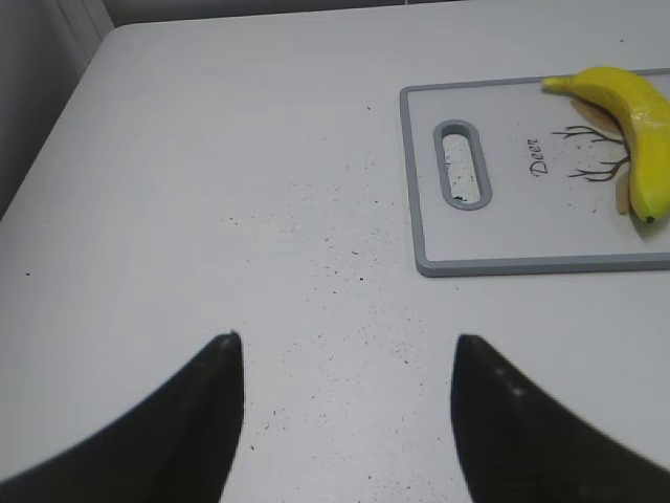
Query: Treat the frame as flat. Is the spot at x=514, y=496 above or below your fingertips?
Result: Below.
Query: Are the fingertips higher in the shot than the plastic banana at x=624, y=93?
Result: No.
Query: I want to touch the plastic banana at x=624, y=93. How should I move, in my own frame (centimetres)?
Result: 24.0 cm to the right, 3.1 cm up, 35.7 cm forward.
